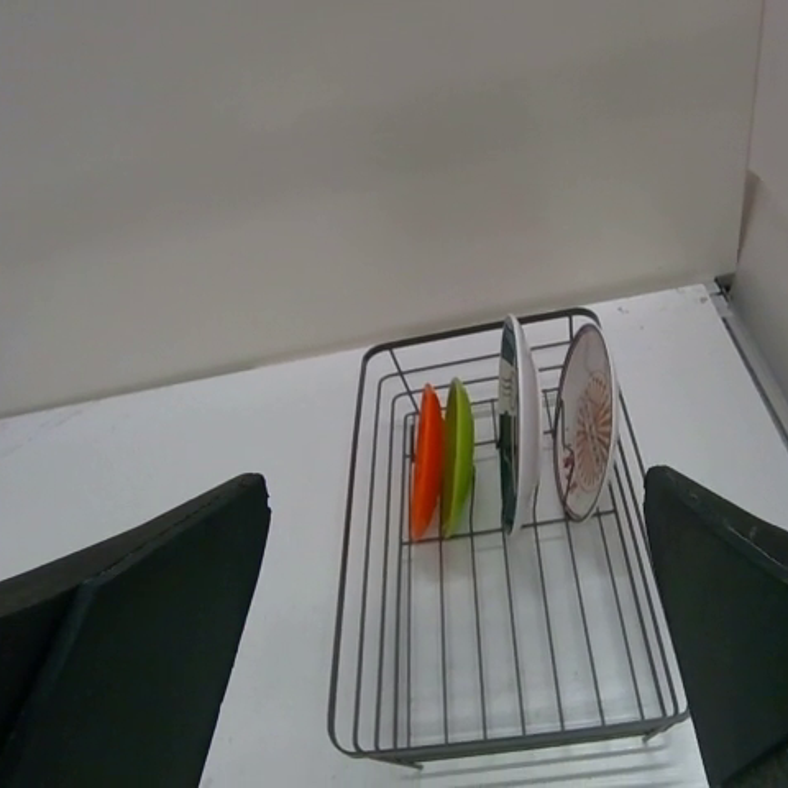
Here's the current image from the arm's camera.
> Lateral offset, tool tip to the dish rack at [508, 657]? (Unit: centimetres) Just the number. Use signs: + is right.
3.1
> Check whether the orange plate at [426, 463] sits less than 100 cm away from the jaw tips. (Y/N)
Y
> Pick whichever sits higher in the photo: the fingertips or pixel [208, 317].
pixel [208, 317]
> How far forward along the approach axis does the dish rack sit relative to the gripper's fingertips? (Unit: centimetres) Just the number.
10.3
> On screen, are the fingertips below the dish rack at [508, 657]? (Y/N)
N
